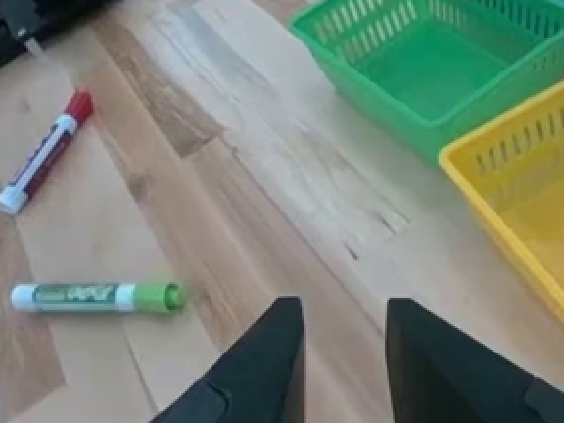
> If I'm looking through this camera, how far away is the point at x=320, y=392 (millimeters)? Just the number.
324
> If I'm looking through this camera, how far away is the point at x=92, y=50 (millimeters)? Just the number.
615
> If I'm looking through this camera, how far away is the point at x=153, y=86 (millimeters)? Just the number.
540
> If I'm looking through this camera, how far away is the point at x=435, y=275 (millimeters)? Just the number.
343
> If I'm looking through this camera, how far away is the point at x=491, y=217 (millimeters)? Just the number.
283
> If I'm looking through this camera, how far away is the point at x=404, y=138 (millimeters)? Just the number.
385
